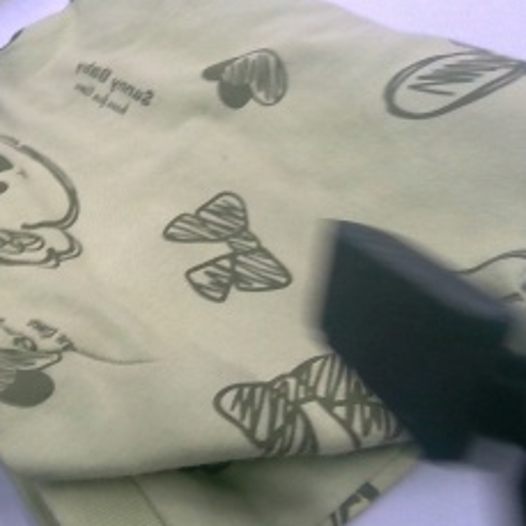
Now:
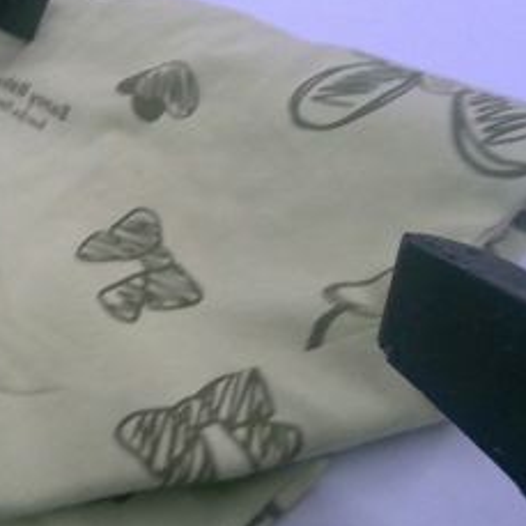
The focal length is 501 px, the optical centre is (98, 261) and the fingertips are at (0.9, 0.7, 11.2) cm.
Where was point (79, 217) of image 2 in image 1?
[164, 199]
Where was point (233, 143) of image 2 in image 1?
[323, 130]
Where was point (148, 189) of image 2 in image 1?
[234, 174]
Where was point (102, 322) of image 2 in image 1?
[191, 300]
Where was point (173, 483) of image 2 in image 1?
[274, 454]
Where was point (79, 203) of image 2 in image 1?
[163, 185]
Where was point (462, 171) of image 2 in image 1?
out of view
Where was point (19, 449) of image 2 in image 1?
[120, 412]
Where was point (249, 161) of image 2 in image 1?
[339, 149]
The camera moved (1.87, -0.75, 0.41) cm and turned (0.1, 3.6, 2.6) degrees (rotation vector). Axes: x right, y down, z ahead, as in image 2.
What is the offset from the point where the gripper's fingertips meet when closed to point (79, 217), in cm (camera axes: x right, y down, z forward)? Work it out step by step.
In image 1: (164, 199)
Lens distortion: small
With the camera's turn undone = (164, 199) rotated by (-0.1, -3.6, -2.6) degrees = (129, 198)
Disparity in x = 129 - 79 = 50 px
Pixels from centre = 129 - 98 = 31 px
Depth = (focal length * move right - pixels from centre * move ahead) / disparity = (501 * 1.87 - 31 * 0.41) / 50 = (936.87 - 12.71) / 50 = 924.16 / 50 = 18.5 cm
Right of the camera = (x - centre x) * depth / focal length = (79 - 98) * 18.5 / 501 = -0.7 cm
Down from the camera = (y - centre y) * depth / focal length = (217 - 261) * 18.5 / 501 = -1.6 cm
Offset = (right, down, depth) - fingertips = (-0.7, -1.6, 18.5) - (0.9, 0.7, 11.2) = (-1.6, -2.3, 7.3) cm
Between the fingers? no
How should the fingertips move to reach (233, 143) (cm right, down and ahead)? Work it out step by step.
In image 1: (323, 130)
Lens distortion: small
With the camera's turn undone = (323, 130) rotated by (-0.1, -3.6, -2.6) degrees = (280, 125)
Disparity in x = 280 - 233 = 47 px
Pixels from centre = 280 - 98 = 182 px
Depth = (focal length * move right - pixels from centre * move ahead) / disparity = (501 * 1.87 - 182 * 0.41) / 47 = (936.87 - 74.62) / 47 = 862.25 / 47 = 18.3 cm
Right of the camera = (x - centre x) * depth / focal length = (233 - 98) * 18.3 / 501 = 4.9 cm
Down from the camera = (y - centre y) * depth / focal length = (143 - 261) * 18.3 / 501 = -4.3 cm
Offset = (right, down, depth) - fingertips = (4.9, -4.3, 18.3) - (0.9, 0.7, 11.2) = (4.0, -5.0, 7.1) cm
Between the fingers? no
